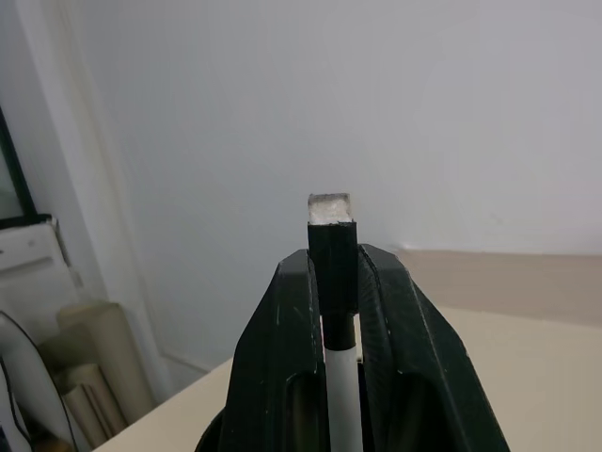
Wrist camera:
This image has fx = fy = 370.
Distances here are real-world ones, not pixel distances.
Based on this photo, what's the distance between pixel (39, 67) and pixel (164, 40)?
About 41.9 cm

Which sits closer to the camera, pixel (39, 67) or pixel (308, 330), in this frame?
Pixel (308, 330)

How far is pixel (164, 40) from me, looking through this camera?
About 82.4 cm

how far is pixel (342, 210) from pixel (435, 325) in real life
About 3.9 cm

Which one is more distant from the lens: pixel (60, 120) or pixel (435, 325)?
Pixel (60, 120)

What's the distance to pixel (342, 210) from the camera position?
About 9.6 cm

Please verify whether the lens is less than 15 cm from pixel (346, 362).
Yep

